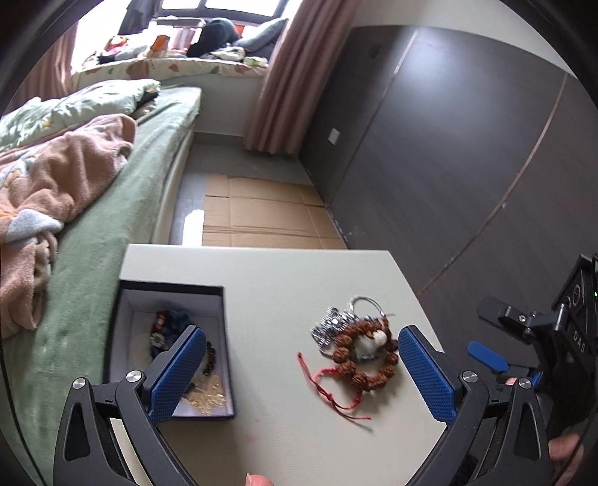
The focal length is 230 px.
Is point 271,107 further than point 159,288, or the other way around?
point 271,107

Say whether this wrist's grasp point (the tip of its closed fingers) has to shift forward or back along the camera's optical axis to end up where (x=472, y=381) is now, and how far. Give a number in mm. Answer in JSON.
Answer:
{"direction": "back", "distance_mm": 74}

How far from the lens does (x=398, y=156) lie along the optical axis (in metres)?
0.792

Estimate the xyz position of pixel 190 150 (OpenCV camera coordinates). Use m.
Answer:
(-0.755, -0.754, 1.317)

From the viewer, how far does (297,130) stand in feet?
4.735

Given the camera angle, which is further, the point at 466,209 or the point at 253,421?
the point at 466,209

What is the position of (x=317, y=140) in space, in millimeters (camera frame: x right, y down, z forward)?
(112, -807, 1408)

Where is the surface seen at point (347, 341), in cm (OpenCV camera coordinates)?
(5.2, 9.1, 24.3)

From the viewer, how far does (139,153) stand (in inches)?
15.18

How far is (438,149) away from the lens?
618mm

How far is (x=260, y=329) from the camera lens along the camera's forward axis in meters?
0.242

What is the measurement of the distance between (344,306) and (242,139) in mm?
1595

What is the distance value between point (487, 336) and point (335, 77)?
1.637 meters

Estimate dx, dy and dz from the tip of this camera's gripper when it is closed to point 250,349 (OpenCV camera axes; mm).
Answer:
(-52, 58, 92)

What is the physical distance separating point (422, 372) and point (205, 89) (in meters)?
1.700

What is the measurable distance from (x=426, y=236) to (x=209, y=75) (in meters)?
1.545

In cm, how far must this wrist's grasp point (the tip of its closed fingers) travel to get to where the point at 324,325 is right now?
14.7

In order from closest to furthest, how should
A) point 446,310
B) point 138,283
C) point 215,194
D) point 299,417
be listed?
point 138,283
point 299,417
point 446,310
point 215,194

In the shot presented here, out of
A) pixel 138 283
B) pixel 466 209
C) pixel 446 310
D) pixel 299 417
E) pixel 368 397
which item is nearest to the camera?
pixel 138 283

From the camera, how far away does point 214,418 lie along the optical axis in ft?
0.414

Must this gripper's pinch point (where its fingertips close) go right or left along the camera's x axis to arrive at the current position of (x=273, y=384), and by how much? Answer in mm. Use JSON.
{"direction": "left", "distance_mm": 27}

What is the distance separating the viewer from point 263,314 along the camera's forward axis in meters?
0.255

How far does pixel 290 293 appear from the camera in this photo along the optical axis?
0.288m

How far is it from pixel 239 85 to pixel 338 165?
34.72 inches

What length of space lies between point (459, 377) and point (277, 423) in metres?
0.180

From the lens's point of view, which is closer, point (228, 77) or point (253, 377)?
point (253, 377)

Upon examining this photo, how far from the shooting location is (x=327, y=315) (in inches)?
11.17
